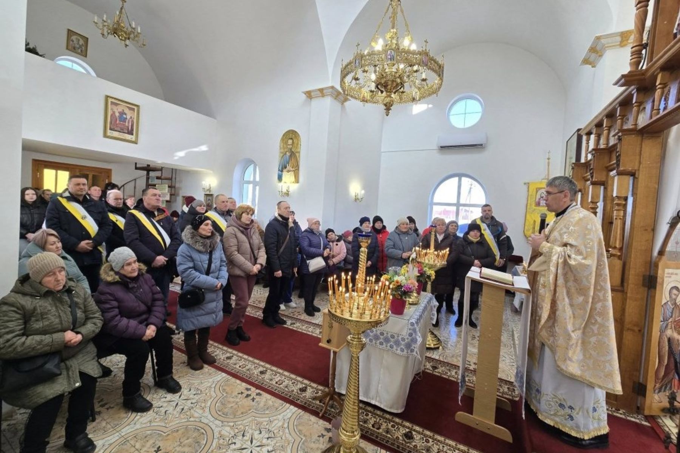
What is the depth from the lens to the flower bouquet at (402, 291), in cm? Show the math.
Edges: (401, 274), (401, 315)
Actual span parallel to the image plane ~ 36.3 cm
Span in the image = 315 - 274 = 41 px
Focal length ~ 300 px
Depth = focal length * actual span / span in the image = 300 * 36.3 / 41 = 265.6 cm
